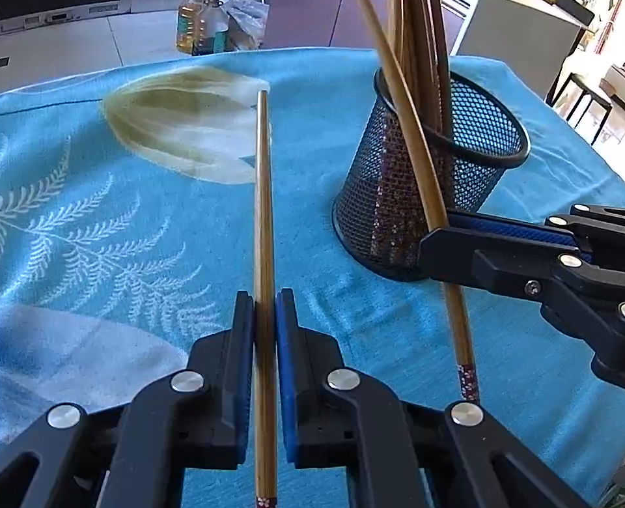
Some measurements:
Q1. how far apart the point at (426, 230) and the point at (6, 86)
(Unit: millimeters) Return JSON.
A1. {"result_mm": 1897}

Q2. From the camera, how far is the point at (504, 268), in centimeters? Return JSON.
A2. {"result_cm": 11}

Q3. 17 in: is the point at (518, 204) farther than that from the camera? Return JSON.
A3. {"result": false}

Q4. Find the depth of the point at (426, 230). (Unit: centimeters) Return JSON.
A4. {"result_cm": 22}

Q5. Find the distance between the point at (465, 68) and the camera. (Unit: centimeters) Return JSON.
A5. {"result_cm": 46}

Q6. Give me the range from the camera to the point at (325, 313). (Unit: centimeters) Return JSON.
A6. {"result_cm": 21}

